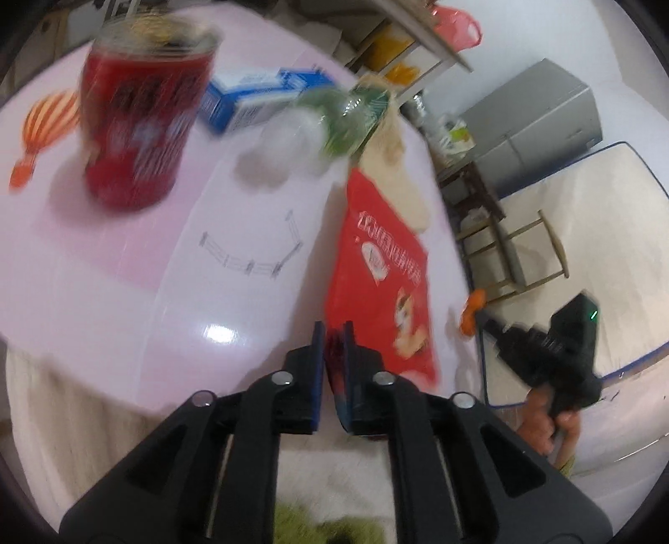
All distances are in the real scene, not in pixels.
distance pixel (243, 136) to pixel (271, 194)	6.3 cm
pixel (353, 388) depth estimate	7.7 cm
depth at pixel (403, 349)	18.8 cm
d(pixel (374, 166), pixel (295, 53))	30.0 cm
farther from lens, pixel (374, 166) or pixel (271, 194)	pixel (374, 166)
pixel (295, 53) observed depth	34.3 cm
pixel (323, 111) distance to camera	17.2 cm
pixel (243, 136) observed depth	18.2 cm
